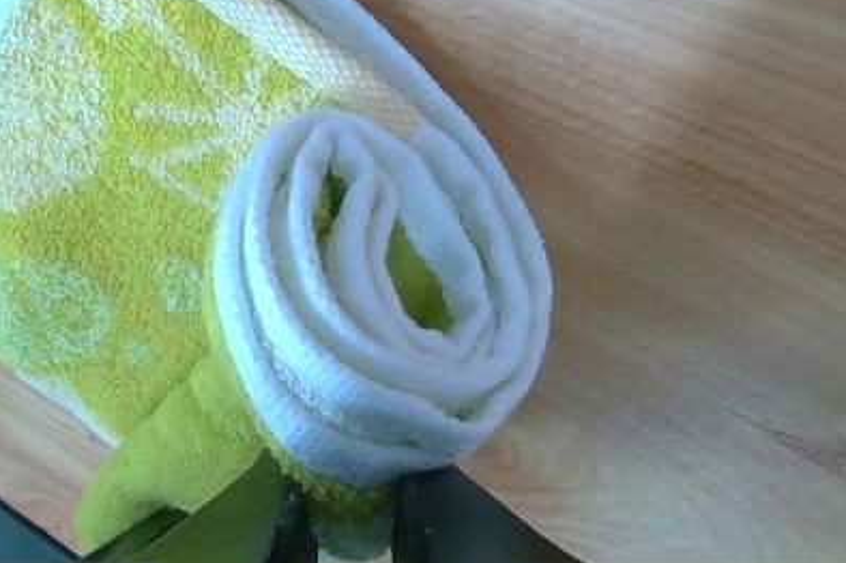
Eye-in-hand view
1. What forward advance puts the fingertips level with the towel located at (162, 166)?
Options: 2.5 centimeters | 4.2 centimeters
2.5 centimeters
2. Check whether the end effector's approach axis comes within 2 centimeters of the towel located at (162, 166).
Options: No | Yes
No
